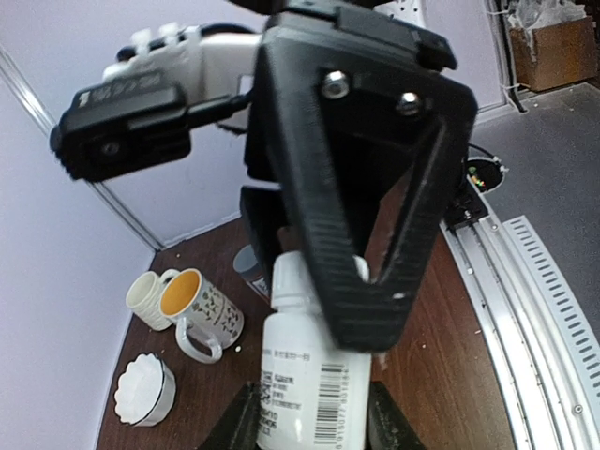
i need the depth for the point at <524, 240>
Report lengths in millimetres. 370 mm
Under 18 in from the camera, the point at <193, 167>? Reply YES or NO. NO
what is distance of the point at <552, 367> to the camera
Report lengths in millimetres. 251 mm
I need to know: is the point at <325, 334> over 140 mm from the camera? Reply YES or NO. NO
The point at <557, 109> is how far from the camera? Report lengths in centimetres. 49.7 cm
